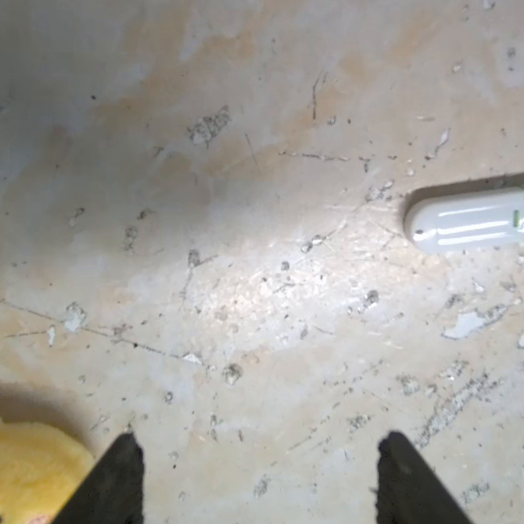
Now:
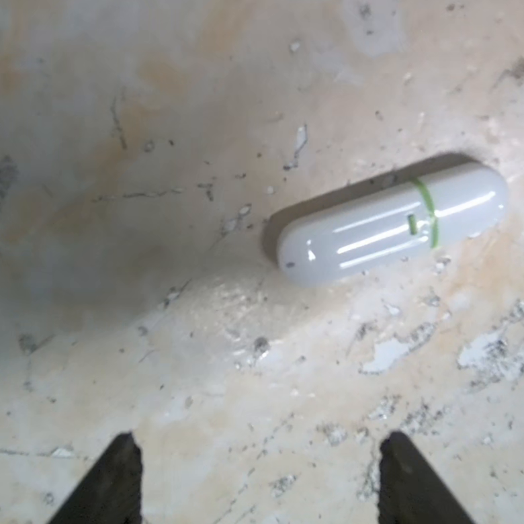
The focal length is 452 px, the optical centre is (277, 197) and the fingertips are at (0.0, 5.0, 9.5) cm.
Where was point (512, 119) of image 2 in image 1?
out of view
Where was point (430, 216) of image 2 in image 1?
out of view
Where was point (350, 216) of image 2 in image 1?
[468, 204]
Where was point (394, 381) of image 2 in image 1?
[466, 348]
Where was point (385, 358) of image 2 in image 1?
[464, 327]
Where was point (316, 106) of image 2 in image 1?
[460, 115]
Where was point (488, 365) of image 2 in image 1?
out of view
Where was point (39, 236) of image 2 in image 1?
[230, 172]
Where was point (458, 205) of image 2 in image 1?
out of view
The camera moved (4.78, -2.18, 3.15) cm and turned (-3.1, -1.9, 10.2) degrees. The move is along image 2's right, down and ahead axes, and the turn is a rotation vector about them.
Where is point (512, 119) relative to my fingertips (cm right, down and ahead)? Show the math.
Same point in image 1: out of view, so can't triangulate
Depth: about 11.3 cm
Right of the camera: about 5.9 cm
Down from the camera: about -1.8 cm
From the fingertips = (right, down, depth) - fingertips = (5.9, -1.8, 11.3) - (0.0, 5.0, 9.5) = (5.9, -6.8, 1.8) cm
Is that point where the fingertips would close? no
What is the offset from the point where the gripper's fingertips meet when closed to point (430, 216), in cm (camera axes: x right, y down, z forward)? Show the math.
Same point in image 1: out of view, so can't triangulate
Depth: about 11.2 cm
Right of the camera = (x - centre x) * depth / focal length = (430 - 277) * 11.2 / 452 = 3.8 cm
Down from the camera = (y - centre y) * depth / focal length = (216 - 197) * 11.2 / 452 = 0.5 cm
From the fingertips = (right, down, depth) - fingertips = (3.8, 0.5, 11.2) - (0.0, 5.0, 9.5) = (3.8, -4.5, 1.7) cm
Is that point where the fingertips would close? no
